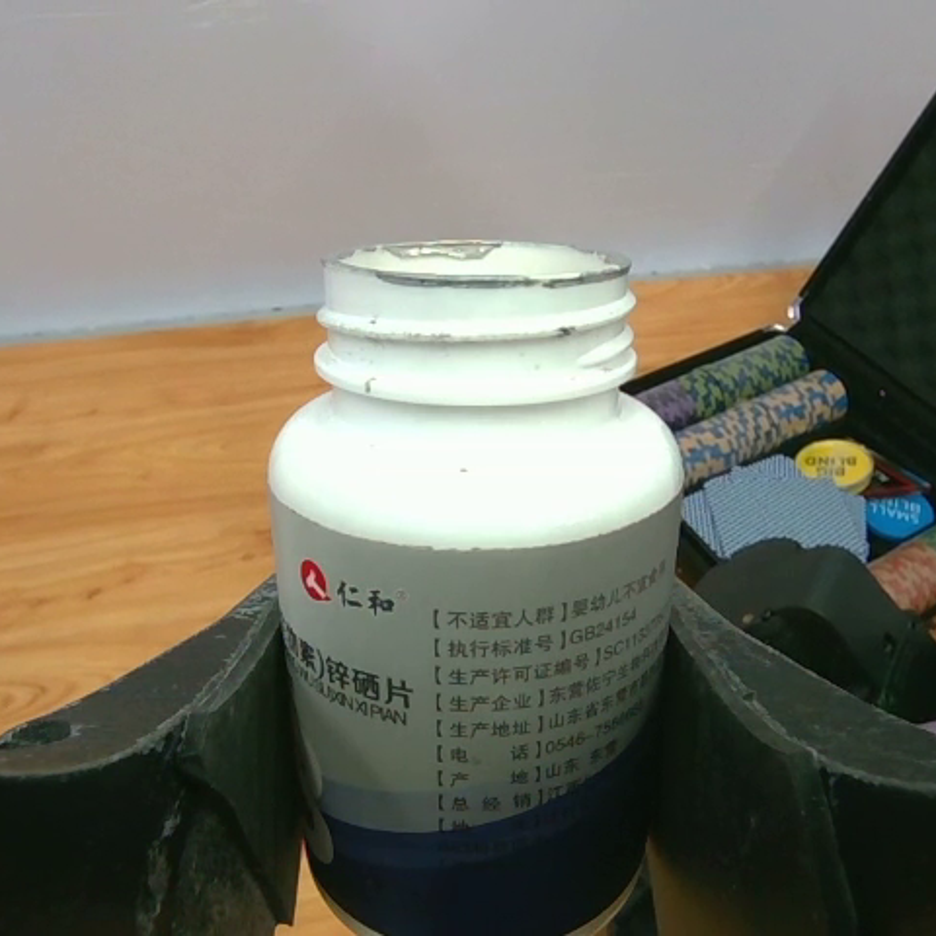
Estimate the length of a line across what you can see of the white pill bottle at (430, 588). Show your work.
Real size ≈ 4.4 cm
Edges: (279, 588), (669, 588)
Size in pixels = 669 − 279 = 390 px
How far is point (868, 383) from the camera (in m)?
0.601
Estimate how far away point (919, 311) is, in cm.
58.8
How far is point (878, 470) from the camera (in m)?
0.566
